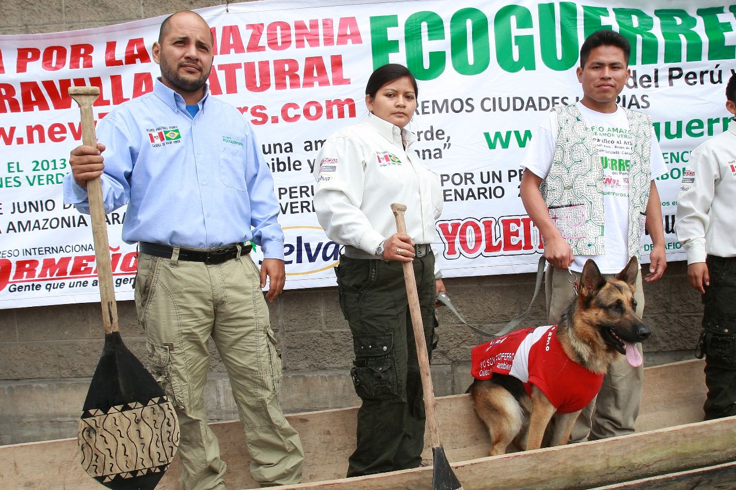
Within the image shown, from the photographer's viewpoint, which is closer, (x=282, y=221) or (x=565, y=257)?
(x=565, y=257)

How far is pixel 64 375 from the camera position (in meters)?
4.44

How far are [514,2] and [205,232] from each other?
8.77 ft

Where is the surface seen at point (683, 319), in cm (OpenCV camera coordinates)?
(233, 55, 440)

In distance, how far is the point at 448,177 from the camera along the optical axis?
412 centimetres

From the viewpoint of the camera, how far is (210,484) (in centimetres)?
288

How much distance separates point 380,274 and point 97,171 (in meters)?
1.27

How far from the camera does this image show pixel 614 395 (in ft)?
10.8

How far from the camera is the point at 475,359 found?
11.2 feet

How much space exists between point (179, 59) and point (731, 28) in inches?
145

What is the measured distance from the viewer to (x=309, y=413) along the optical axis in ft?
10.9

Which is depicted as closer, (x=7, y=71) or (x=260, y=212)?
(x=260, y=212)

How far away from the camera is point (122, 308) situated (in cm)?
433

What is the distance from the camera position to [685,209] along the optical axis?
3.43 metres

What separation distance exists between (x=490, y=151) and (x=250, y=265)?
195 cm

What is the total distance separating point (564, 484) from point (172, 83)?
251 centimetres

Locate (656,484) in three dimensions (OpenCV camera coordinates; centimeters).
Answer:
(128, 106, 263)

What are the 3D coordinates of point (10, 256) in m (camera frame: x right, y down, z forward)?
(-2.42, 0.08, 4.20)

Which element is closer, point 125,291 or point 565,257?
point 565,257

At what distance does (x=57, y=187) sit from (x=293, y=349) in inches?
75.8

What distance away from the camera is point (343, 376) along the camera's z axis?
14.4 feet
